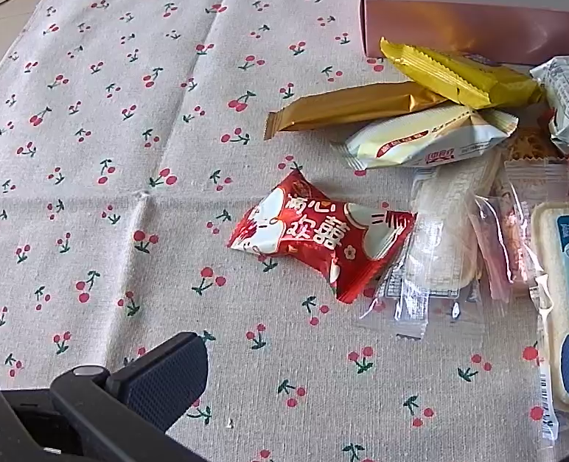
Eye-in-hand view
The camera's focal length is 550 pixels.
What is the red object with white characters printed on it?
It is a small wrapped snack packet.
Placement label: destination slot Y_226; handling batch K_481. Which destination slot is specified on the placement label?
The specified destination slot is Y_226.
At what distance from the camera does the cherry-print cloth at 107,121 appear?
About 336 mm
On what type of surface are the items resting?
A patterned fabric tablecloth
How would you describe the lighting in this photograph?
Bright and fairly even
